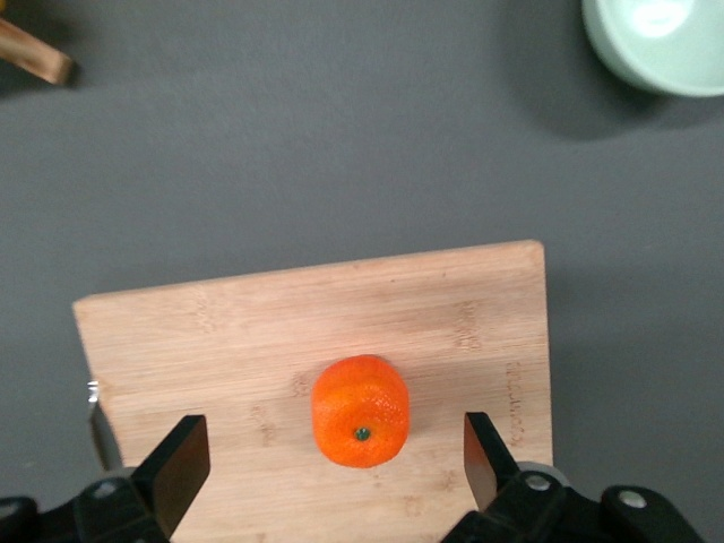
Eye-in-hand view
Up-down offset from the TCP line to the green bowl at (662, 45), per the wrist camera?
(a) up by 19.6cm
(b) down by 19.6cm
Answer: a
How far to the side of the end effector does the cutting board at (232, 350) lie?
(a) left by 8.5cm
(b) right by 8.5cm
Answer: a
The green bowl sideways from the fingers: how far?
(a) right by 19.6cm
(b) left by 19.6cm
Answer: a
